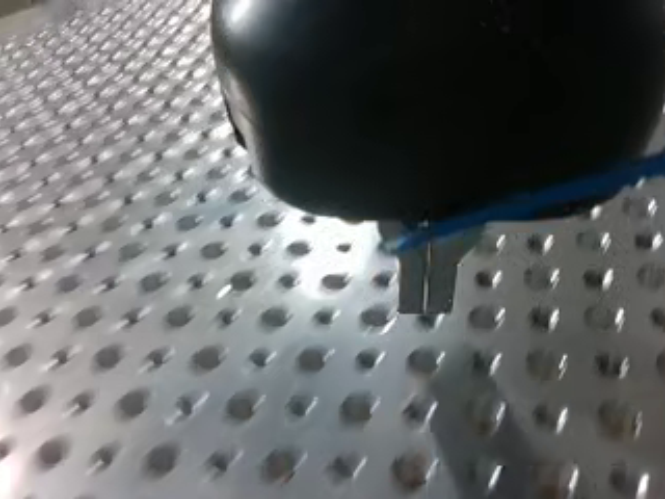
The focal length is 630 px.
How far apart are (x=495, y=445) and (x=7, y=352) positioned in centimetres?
14.2

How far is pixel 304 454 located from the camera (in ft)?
0.467

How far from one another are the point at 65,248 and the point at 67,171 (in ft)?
0.183

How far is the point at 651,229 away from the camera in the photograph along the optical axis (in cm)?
17.3

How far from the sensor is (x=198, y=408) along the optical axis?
0.159 meters

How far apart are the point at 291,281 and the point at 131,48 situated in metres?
0.235

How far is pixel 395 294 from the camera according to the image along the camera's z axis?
17.6 centimetres

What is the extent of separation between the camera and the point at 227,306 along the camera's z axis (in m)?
0.186

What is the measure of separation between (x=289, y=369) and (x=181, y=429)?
0.096 ft

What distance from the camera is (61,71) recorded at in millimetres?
360

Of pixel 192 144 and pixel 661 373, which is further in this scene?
pixel 192 144

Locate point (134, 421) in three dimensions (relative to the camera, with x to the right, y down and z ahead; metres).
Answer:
(-0.049, 0.043, 0.161)

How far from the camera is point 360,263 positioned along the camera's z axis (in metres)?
0.188

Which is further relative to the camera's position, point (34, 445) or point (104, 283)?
point (104, 283)

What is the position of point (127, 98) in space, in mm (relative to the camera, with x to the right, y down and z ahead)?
(-97, -72, 313)

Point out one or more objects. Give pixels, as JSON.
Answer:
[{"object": "blue cable", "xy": [597, 184]}]

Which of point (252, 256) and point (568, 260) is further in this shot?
point (252, 256)

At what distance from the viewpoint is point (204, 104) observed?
0.959 feet
